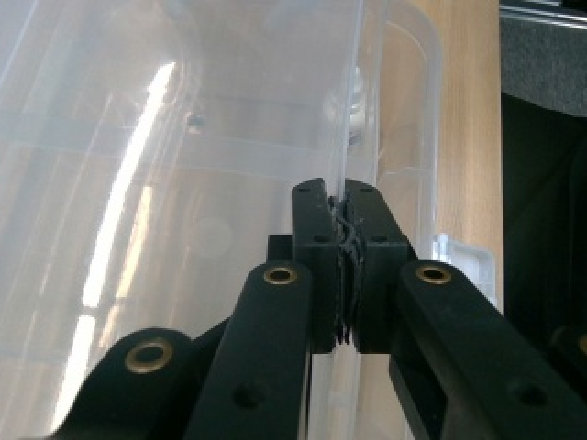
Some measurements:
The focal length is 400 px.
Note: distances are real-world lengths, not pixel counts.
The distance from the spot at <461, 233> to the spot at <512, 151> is 16.6 cm.
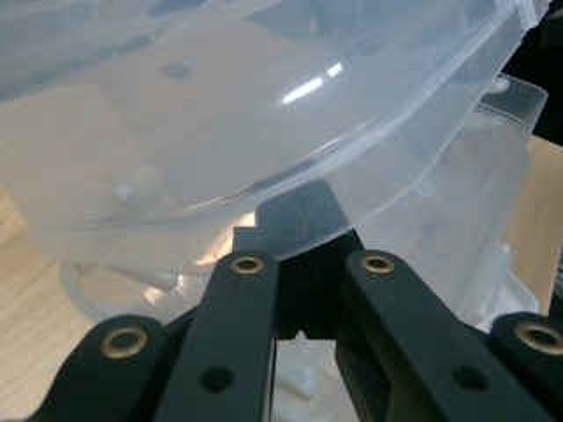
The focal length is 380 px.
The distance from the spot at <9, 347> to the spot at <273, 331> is 26.9 cm.
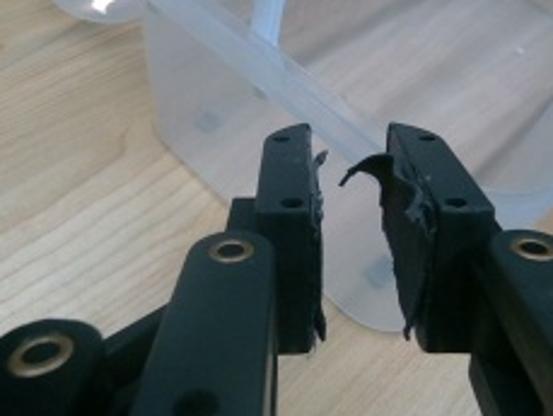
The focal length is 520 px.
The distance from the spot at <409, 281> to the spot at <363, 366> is 13.3 cm.
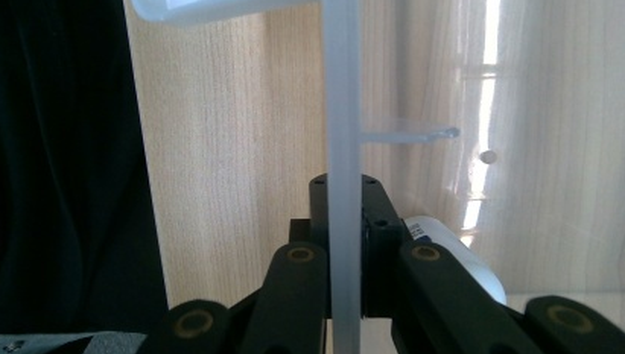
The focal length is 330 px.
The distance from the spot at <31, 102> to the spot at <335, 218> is 17.6 cm.
